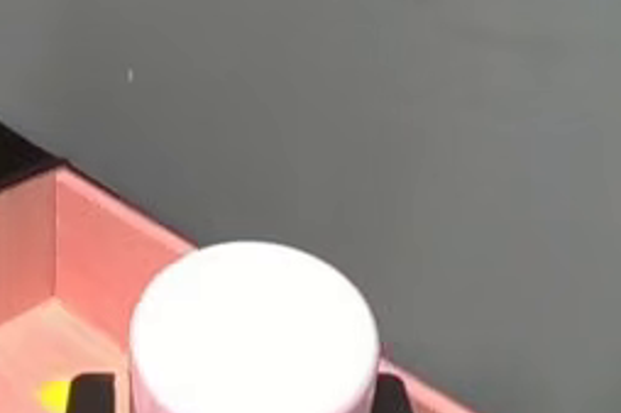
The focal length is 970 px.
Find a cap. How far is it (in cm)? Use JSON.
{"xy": [250, 340], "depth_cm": 13.1}
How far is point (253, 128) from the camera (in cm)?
49.5
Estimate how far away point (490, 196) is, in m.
0.41
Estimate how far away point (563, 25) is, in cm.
36.2
